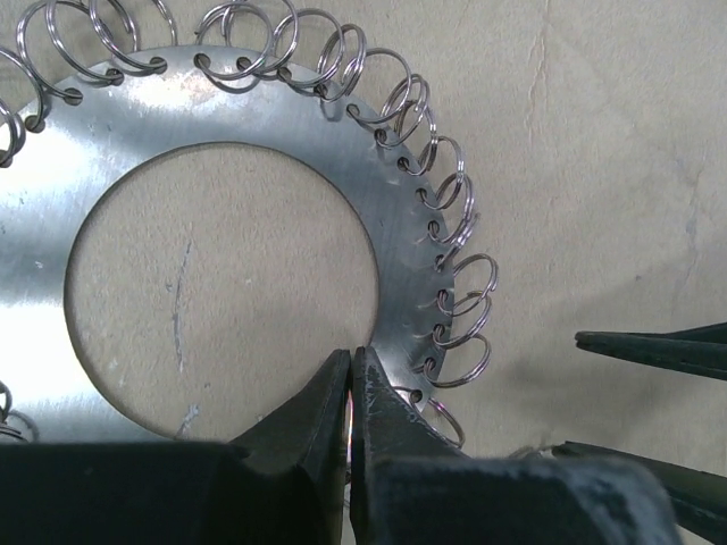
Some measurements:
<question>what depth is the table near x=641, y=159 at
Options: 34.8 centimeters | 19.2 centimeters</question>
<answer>19.2 centimeters</answer>
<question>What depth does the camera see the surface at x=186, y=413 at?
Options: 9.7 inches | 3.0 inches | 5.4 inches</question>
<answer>5.4 inches</answer>
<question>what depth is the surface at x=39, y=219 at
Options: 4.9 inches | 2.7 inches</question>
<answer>4.9 inches</answer>
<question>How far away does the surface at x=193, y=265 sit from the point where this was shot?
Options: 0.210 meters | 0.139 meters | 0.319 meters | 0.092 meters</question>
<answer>0.139 meters</answer>
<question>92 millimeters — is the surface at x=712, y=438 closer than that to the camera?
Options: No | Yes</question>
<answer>No</answer>
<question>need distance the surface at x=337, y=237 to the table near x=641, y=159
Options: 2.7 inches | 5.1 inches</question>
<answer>5.1 inches</answer>
